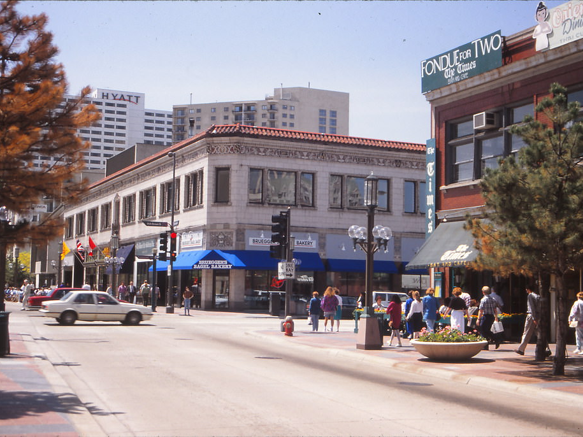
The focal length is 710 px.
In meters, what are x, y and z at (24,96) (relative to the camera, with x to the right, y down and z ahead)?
(-3.93, -1.80, 10.45)

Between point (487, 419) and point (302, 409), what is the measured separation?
2707mm

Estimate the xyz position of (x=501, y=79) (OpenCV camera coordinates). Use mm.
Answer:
(7078, -4679, 23703)

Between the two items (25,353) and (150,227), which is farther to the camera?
(150,227)

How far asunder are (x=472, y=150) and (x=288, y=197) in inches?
939

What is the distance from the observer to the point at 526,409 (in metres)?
11.2

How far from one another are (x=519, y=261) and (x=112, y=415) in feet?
27.7

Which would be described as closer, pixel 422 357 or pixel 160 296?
pixel 422 357

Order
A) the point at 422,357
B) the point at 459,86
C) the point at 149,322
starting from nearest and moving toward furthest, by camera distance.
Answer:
the point at 422,357 < the point at 459,86 < the point at 149,322

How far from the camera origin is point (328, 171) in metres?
49.1

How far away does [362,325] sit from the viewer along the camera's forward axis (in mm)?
20766

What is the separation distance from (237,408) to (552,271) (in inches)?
293

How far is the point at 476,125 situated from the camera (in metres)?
24.2

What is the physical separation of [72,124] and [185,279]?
39132mm

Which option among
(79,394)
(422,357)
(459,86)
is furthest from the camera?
(459,86)

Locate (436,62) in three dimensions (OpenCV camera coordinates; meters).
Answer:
(5.56, -6.01, 27.01)

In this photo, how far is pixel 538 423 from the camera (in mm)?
9969

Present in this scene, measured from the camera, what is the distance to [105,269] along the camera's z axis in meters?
67.5

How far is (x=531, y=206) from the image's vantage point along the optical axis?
14058 millimetres

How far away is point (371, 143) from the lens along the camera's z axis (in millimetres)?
51164

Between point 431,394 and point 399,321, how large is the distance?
371 inches

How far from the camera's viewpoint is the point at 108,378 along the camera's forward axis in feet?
45.8

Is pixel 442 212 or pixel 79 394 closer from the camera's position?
pixel 79 394
